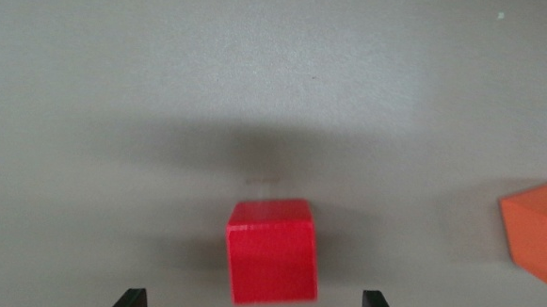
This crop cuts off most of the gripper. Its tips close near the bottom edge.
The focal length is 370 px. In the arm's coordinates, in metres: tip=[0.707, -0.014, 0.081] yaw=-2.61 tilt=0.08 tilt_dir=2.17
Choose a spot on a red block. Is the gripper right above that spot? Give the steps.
Red block: at (271, 251)
Spot straight below the gripper: (260, 254)
Gap right in the picture ≈ 0.006 m
Gap up in the picture ≈ 0.001 m
Picture right, in the arm's axes = (cos(yaw), sin(yaw)) = (cos(-2.61), sin(-2.61)) = (-0.862, -0.507)
Picture up, in the arm's axes = (-sin(yaw), cos(yaw)) = (0.507, -0.862)
Move = gap right * picture right + gap up * picture up = 0.006 * (-0.862, -0.507) + 0.001 * (0.507, -0.862) = (-0.005, -0.004) m
Goal = tip + move = (0.707, -0.014) + (-0.005, -0.004) = (0.702, -0.018) m
Length of the move = sqrt((-0.005)^2 + (-0.004)^2) = 0.006 m
Lined up (within 0.02 m)? 0.006 < 0.02, so yes
